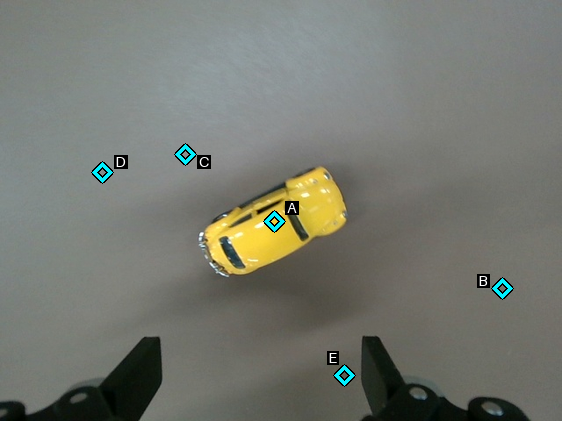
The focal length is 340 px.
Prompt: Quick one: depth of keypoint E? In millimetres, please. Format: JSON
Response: {"estimate_mm": 298}

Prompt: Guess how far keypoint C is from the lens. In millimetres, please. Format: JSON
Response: {"estimate_mm": 245}

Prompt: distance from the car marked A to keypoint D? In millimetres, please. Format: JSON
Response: {"estimate_mm": 131}

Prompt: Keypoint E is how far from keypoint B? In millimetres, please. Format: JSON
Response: {"estimate_mm": 153}

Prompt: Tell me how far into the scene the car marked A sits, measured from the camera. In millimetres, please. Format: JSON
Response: {"estimate_mm": 229}

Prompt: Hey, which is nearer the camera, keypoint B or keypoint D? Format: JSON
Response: {"estimate": "keypoint D"}

